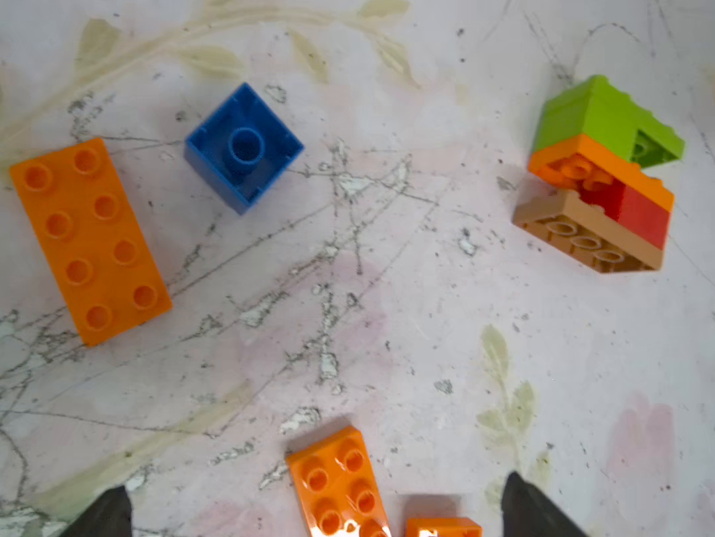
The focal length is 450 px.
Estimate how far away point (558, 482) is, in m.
0.22
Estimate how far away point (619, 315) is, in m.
0.25
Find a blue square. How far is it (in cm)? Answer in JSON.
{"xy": [242, 147], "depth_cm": 17.0}
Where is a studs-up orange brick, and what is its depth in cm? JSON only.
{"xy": [70, 189], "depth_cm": 15.5}
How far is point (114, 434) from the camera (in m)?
0.16
